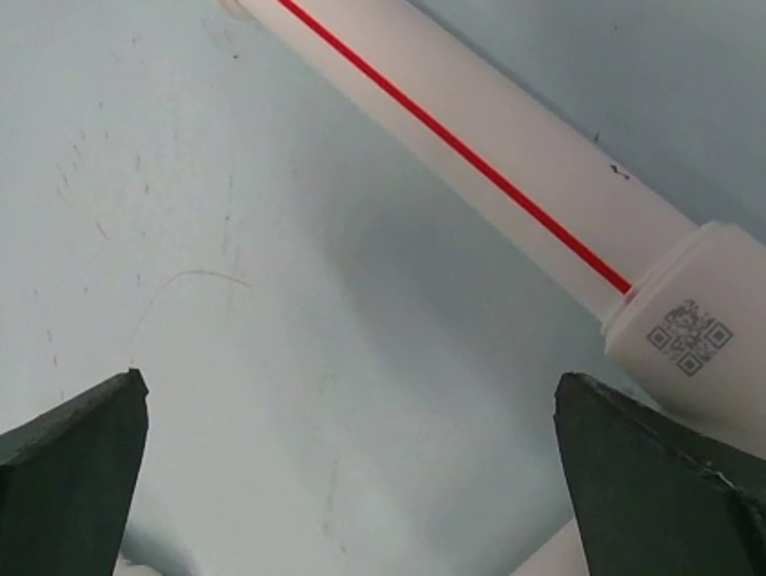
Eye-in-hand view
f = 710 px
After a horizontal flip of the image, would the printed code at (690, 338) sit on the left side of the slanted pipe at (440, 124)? yes
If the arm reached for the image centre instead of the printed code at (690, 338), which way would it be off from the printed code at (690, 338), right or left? left
